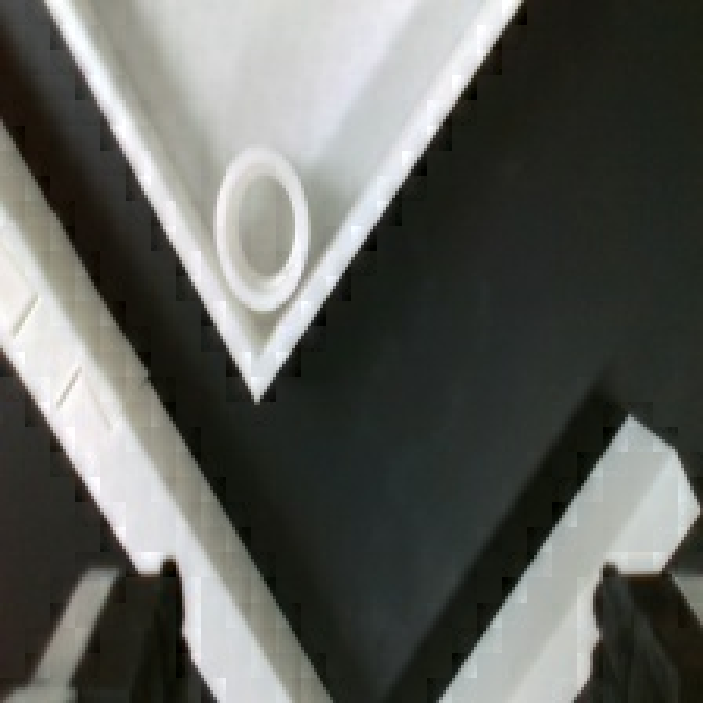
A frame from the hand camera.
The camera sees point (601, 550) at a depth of 210 mm.
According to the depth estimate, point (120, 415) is 182 mm from the camera.
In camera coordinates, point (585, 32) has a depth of 211 mm.
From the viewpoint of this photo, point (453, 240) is 215 mm away.
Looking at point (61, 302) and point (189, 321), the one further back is point (189, 321).
